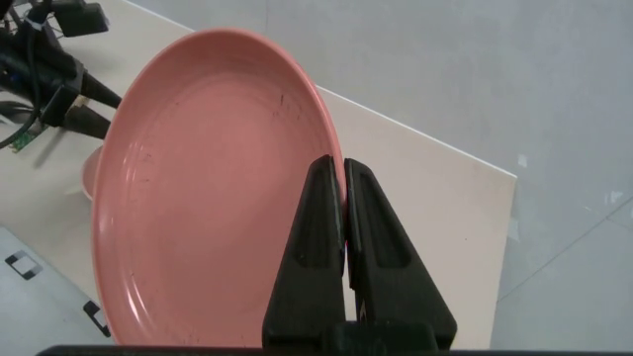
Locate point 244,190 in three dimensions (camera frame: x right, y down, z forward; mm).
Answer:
(-33, 6, 155)

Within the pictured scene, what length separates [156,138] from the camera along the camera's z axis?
18.4cm

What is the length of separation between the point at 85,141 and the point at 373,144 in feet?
1.72

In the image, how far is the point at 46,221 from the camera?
1.373 feet

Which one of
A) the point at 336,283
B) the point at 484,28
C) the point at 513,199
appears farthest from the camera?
the point at 513,199

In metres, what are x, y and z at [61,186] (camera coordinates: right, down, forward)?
(-0.362, 0.014, 0.463)

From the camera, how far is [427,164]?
2.175ft

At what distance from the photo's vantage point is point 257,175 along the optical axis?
0.15 meters

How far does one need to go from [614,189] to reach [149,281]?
2.443 feet

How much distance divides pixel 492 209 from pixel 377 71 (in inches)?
13.95

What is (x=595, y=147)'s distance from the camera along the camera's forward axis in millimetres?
550

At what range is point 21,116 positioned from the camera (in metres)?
0.53

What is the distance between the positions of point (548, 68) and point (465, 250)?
0.33 metres

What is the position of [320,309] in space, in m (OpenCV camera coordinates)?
(0.002, 0.029, 0.071)

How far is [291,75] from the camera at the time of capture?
5.17 inches

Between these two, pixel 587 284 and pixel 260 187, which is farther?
pixel 587 284

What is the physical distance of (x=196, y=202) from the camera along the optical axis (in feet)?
0.56

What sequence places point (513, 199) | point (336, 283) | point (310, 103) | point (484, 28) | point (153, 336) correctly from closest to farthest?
point (336, 283)
point (310, 103)
point (153, 336)
point (484, 28)
point (513, 199)

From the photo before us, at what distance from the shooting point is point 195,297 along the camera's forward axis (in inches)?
6.42

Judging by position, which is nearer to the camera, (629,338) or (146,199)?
(146,199)

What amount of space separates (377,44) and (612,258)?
63.9 cm

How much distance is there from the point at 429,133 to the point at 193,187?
2.020ft

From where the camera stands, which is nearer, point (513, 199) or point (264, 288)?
point (264, 288)
